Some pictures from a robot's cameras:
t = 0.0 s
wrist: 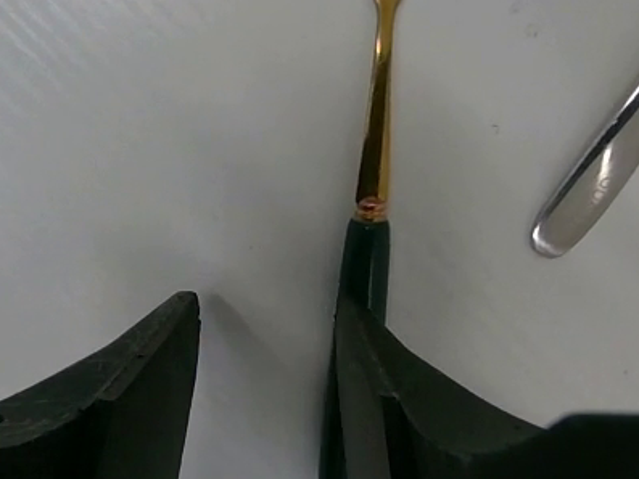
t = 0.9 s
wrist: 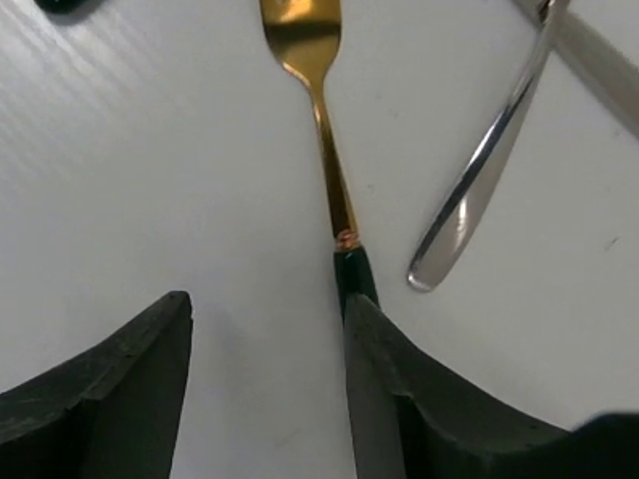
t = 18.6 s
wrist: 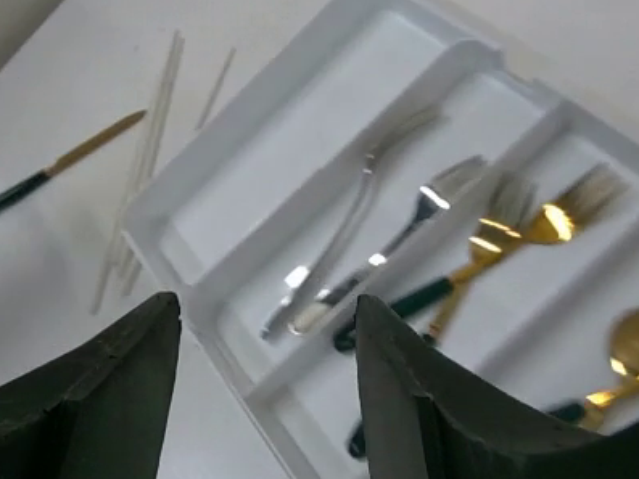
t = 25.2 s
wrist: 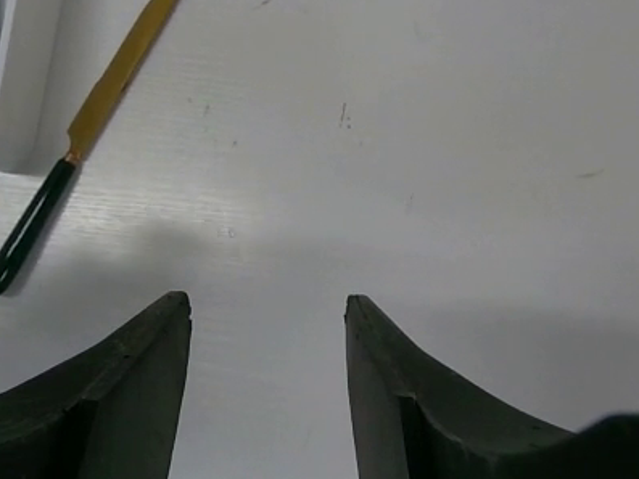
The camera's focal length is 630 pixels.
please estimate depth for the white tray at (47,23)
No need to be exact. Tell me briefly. 0.32 meters from the camera.
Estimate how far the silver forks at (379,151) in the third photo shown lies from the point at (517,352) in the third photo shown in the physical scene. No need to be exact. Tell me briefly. It's about 0.16 meters.
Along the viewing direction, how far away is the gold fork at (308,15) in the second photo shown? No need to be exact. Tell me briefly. It's roughly 0.18 meters from the lens.
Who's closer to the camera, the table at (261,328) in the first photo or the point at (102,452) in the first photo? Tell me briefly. The point at (102,452) in the first photo sits closer.
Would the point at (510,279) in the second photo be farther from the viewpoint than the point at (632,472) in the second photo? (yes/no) yes
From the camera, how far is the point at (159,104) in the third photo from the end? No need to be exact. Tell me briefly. Its depth is about 0.18 meters.
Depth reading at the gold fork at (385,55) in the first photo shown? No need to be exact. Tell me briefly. The gold fork at (385,55) in the first photo shown sits about 0.15 meters away.
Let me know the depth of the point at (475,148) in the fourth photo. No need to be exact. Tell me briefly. The depth is 0.31 meters.
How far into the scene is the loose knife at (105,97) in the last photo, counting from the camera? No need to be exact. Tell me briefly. Somewhere near 0.32 meters.
